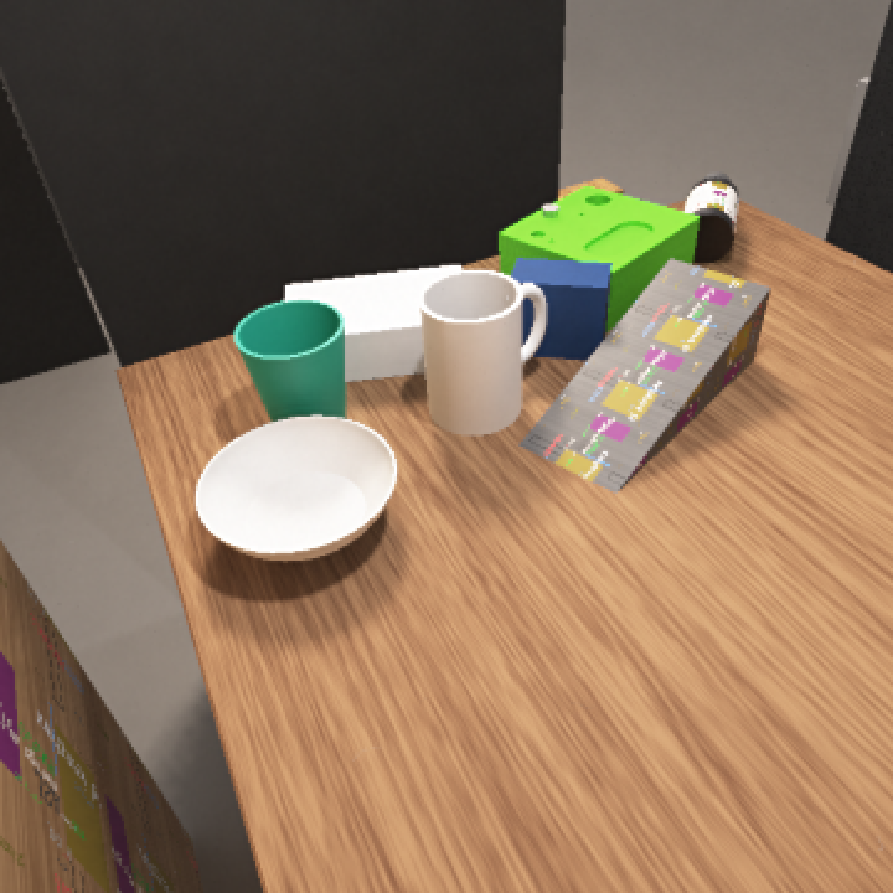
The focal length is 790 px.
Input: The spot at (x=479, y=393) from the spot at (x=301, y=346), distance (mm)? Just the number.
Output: 148
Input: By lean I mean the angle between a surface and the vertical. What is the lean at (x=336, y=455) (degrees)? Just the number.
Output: 42
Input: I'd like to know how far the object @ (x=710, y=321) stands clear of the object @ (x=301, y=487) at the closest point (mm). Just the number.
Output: 104
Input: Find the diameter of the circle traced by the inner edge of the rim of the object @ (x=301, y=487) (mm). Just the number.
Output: 127
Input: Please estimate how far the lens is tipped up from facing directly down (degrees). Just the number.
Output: 50
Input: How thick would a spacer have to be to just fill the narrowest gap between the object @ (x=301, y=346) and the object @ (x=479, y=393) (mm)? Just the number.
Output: 54
